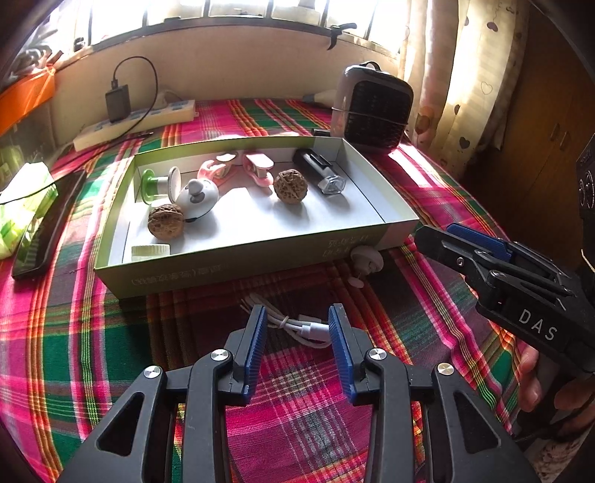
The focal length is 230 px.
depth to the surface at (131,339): 0.109 meters
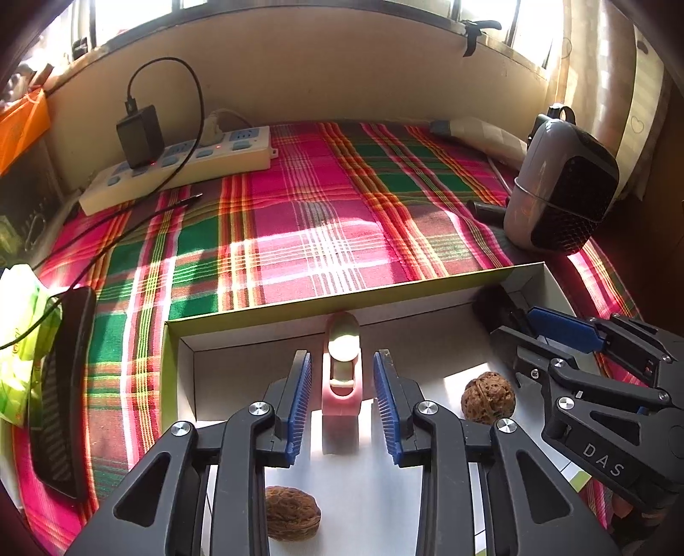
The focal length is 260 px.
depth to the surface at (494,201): 0.256 meters
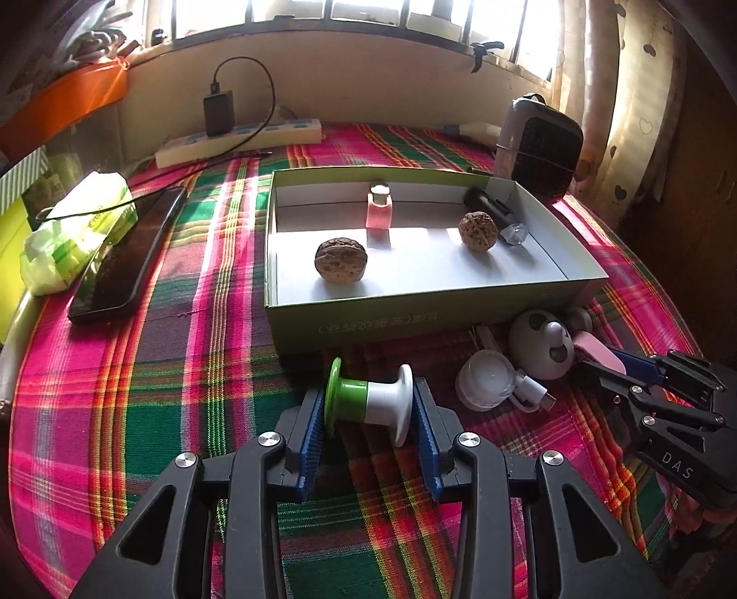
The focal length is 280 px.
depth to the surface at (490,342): 0.143 meters
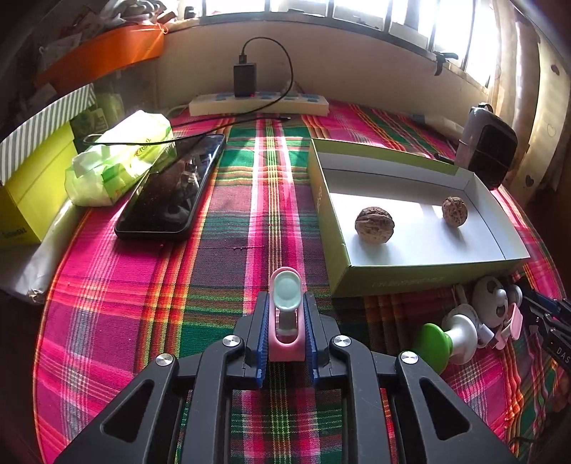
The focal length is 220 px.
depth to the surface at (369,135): 0.310 meters
